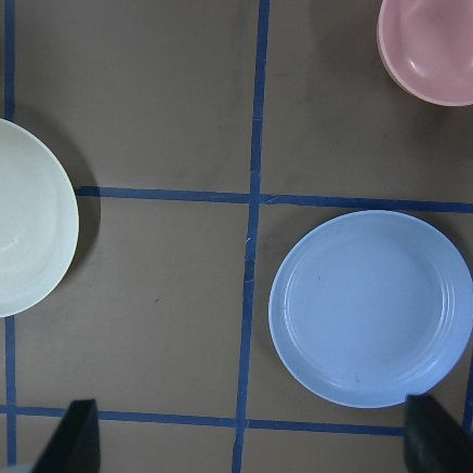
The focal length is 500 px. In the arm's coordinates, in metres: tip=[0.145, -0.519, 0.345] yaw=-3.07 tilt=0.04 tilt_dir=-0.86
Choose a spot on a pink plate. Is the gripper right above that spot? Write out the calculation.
Pink plate: pixel (458, 27)
Spot straight below the gripper: (233, 259)
Gap right in the picture ≈ 0.212 m
Gap up in the picture ≈ 0.215 m
Picture right, in the arm's axes = (cos(yaw), sin(yaw)) = (cos(-3.07), sin(-3.07)) = (-0.997, -0.072)
Picture up, in the arm's axes = (-sin(yaw), cos(yaw)) = (0.072, -0.997)
Move = gap right × picture right + gap up × picture up = 0.212 × (-0.997, -0.072) + 0.215 × (0.072, -0.997) = (-0.196, -0.230) m
New position = tip + move = (0.145, -0.519) + (-0.196, -0.230) = (-0.051, -0.749) m
Length of the move = √((-0.196)² + (-0.230)²) = 0.302 m
Lined up (within 0.02 m)? 0.302 ≥ 0.02, so no
